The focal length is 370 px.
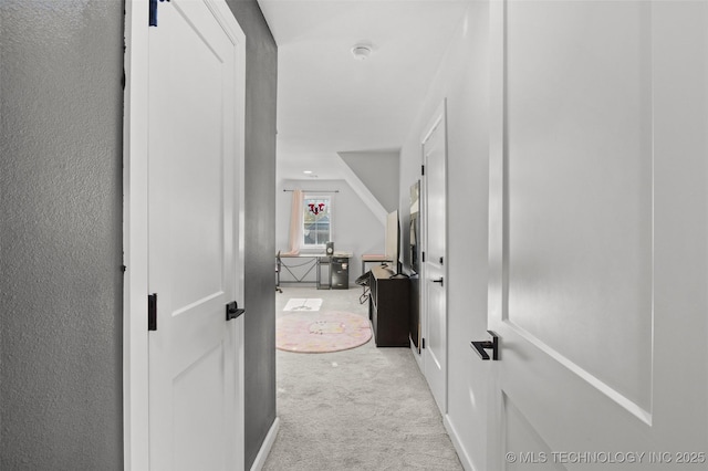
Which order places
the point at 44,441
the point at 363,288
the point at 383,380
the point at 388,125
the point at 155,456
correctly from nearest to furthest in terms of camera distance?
the point at 44,441 → the point at 155,456 → the point at 383,380 → the point at 388,125 → the point at 363,288

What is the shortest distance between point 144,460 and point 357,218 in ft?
24.1

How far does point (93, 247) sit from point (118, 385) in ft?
1.01

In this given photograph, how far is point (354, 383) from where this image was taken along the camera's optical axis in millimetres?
2951

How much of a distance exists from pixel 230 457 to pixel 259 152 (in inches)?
53.3

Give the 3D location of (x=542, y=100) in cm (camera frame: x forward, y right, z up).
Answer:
(78, 39, 28)

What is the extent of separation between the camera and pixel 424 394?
2.77m

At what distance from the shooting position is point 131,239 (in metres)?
0.81

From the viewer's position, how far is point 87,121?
0.69m

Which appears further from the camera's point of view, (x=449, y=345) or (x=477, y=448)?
(x=449, y=345)

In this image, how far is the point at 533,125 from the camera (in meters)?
0.81

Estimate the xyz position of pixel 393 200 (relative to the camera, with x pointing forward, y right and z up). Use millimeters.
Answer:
(5457, 572, 508)

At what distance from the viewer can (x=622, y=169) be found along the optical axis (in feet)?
1.83

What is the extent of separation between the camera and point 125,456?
0.82 meters

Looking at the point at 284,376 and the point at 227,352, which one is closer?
the point at 227,352

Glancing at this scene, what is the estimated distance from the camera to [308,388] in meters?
2.84

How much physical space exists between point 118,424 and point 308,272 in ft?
23.7

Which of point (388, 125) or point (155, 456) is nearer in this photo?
point (155, 456)

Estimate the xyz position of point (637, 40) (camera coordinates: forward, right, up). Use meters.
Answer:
(0.53, 0.40, 0.27)

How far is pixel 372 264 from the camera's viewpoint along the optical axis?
7836 millimetres

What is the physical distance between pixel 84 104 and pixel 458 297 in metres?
1.86

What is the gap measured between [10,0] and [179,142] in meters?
0.51

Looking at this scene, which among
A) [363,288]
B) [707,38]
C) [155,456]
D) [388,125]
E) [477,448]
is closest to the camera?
[707,38]
